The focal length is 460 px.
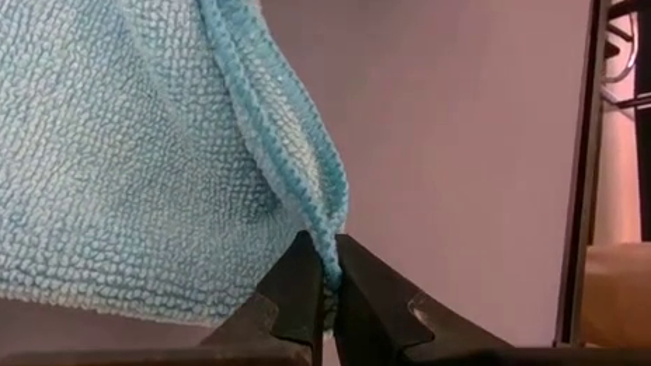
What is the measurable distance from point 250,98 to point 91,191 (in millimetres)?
43

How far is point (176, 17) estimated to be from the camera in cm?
10.4

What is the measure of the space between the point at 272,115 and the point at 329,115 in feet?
0.130

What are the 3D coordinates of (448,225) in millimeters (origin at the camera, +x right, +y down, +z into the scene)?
(46, 16, 176)

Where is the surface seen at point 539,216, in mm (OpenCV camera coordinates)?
(93, 15, 208)

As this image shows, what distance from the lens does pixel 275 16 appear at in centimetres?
13.5

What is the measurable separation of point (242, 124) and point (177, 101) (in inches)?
0.65

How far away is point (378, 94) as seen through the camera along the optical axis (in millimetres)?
158

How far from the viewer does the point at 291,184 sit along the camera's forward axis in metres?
0.109

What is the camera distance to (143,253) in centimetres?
10.3

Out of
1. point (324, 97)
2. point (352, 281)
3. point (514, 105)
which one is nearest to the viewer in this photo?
point (352, 281)

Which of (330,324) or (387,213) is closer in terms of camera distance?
(330,324)

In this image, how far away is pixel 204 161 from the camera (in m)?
0.111

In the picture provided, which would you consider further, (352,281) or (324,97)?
(324,97)

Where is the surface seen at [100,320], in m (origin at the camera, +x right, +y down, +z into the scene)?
(-0.055, 0.034, 0.106)

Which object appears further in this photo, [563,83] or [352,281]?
[563,83]

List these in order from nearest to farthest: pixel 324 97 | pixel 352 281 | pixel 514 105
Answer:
pixel 352 281, pixel 324 97, pixel 514 105

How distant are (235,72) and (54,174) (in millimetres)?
47

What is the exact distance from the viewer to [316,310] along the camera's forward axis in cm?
7.1

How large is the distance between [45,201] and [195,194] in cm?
3.4

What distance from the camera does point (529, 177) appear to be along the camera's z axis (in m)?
0.205

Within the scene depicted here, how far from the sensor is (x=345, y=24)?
0.150 meters

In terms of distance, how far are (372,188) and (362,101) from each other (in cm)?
2.9
